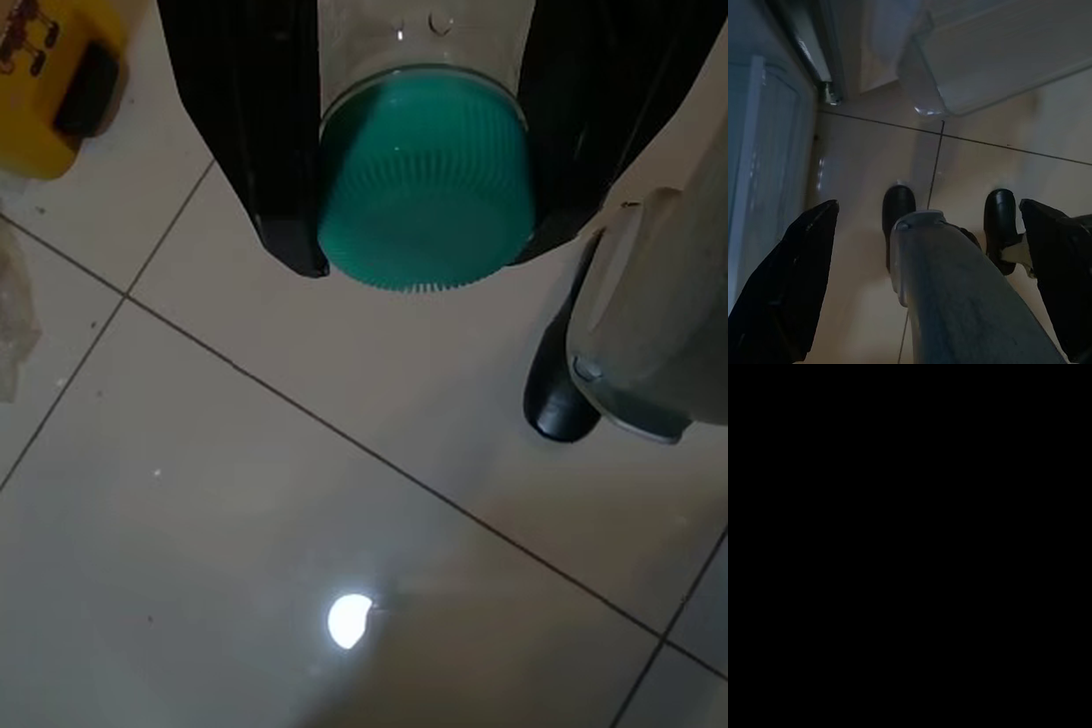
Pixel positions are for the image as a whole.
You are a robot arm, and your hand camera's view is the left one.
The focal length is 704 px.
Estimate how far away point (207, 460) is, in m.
0.632
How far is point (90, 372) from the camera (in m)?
0.668
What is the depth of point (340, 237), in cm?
8.6
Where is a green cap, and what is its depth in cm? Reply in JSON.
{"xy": [427, 184], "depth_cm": 7.9}
